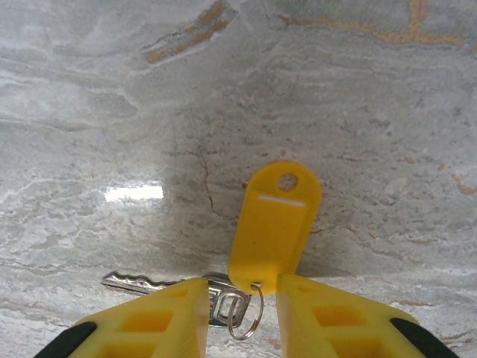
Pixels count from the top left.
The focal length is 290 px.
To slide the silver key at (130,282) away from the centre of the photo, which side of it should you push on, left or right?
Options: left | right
right
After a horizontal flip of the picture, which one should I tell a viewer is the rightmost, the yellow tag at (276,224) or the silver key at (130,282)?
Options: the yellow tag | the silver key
the silver key
